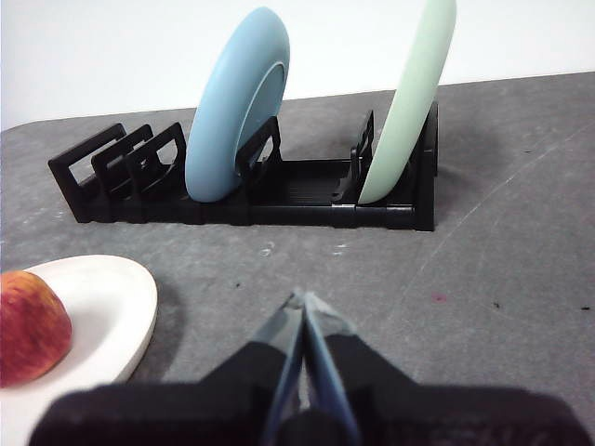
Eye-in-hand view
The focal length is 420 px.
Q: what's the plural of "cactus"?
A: it's "cacti", though "cactuses" is fine too.
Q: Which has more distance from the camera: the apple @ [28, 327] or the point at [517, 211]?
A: The point at [517, 211].
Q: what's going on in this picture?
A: a gripper is over a dark grey surface with a black rack holding two plates, and a reddish fruit sits on a white plate at the left.
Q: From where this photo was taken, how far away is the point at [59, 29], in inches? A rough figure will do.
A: 32 inches.
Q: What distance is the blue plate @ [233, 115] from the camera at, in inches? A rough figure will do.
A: 14 inches.
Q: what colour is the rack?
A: it's black
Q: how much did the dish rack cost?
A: can't tell from the photo
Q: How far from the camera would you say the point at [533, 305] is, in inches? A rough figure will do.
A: 11 inches.
